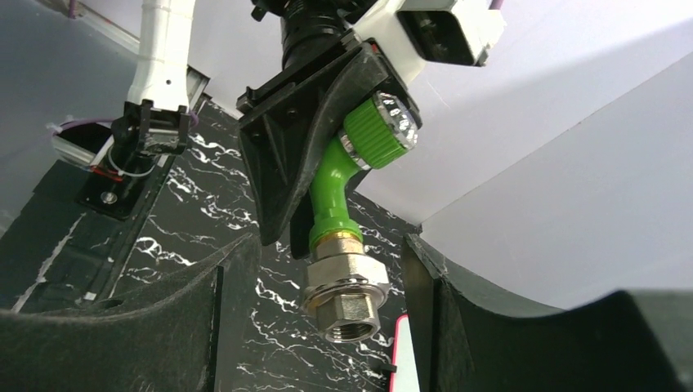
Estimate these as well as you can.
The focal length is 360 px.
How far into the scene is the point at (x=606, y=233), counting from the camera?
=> Approx. 28.0 inches.
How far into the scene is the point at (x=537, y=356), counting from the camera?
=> Approx. 2.0 inches.
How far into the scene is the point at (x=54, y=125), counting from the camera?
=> Approx. 20.3 inches.
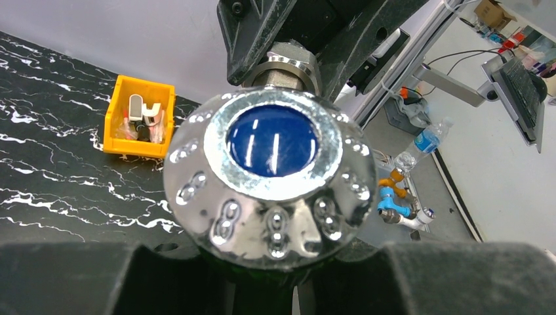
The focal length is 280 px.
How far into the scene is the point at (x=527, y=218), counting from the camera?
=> Approx. 72.7 inches.
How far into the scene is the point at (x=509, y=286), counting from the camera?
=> Approx. 1.2 inches.
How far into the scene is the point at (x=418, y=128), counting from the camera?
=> Approx. 111.9 inches.
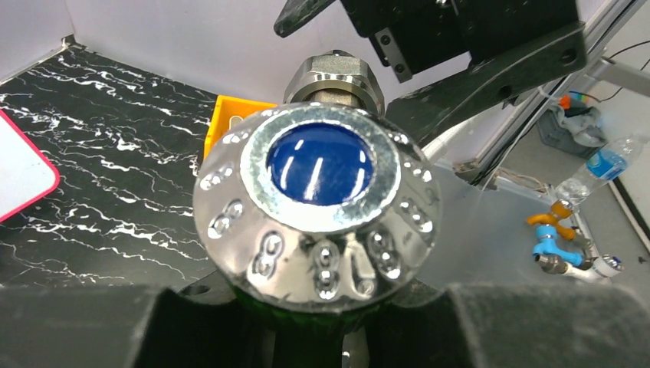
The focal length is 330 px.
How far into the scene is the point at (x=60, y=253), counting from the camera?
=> Approx. 18.2 inches.
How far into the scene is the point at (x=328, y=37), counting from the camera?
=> Approx. 26.4 inches.
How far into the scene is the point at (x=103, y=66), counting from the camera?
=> Approx. 29.5 inches.
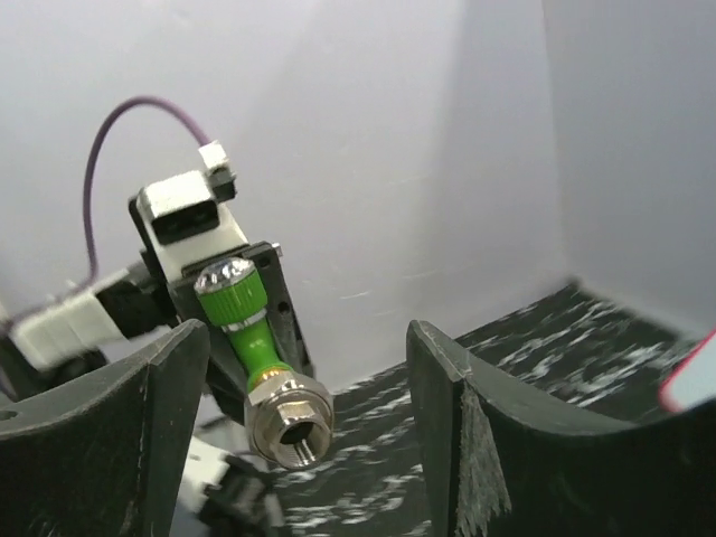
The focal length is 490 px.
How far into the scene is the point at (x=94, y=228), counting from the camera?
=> Approx. 28.2 inches.
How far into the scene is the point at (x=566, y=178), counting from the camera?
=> Approx. 38.6 inches.
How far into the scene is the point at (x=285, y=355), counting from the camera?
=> Approx. 11.8 inches.
